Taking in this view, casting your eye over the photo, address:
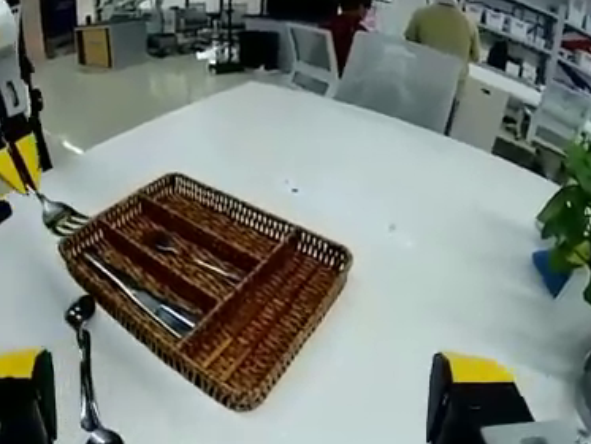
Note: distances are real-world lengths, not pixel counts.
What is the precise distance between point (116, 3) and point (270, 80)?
3.339m

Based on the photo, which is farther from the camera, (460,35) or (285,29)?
(285,29)

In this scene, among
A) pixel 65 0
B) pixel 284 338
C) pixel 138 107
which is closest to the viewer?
pixel 284 338

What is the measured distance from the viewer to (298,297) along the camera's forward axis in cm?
44.2

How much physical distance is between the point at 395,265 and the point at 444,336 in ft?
0.469

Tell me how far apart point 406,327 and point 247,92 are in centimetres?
95.4

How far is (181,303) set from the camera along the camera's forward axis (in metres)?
0.404

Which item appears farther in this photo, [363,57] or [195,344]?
[363,57]

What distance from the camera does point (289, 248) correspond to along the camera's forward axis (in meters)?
0.479

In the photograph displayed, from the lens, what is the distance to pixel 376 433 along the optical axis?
30.7 cm

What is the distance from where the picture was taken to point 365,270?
1.641ft

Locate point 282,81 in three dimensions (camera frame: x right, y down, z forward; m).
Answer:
(-0.117, -1.779, 3.996)

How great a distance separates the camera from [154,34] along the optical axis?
4917 mm

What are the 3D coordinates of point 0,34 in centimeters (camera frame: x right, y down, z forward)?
(-20.9, -14.0, 14.2)

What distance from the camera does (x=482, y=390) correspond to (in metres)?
0.081

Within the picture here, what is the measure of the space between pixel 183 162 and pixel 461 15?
6.790 feet

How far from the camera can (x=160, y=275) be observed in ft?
1.361

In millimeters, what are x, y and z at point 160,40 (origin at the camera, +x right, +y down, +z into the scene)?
(-2273, -3235, 4930)

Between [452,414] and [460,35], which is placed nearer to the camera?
[452,414]

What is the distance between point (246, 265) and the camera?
0.449 metres

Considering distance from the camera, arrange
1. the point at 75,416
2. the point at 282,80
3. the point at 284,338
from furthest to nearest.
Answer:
1. the point at 282,80
2. the point at 284,338
3. the point at 75,416

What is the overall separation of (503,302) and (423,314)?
0.167 m

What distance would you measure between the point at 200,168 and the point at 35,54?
289.60 inches
